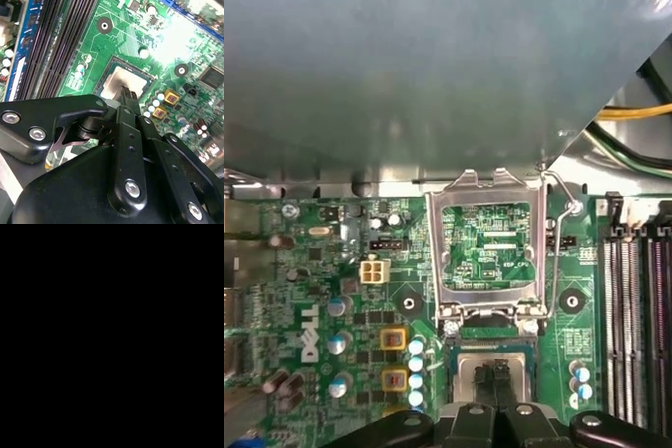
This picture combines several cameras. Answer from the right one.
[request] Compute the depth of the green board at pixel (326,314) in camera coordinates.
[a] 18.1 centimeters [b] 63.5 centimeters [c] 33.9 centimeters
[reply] a
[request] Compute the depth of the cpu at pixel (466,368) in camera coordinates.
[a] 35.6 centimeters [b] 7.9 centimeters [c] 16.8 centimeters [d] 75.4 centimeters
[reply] c
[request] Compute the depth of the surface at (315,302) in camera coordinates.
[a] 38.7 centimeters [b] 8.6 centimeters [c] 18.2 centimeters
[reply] c
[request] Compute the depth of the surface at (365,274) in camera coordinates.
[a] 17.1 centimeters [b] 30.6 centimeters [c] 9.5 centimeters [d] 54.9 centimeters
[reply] a
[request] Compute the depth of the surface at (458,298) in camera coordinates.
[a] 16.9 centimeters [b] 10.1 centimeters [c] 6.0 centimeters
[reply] a
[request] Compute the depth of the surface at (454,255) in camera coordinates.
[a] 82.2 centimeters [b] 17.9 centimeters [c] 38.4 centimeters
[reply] b
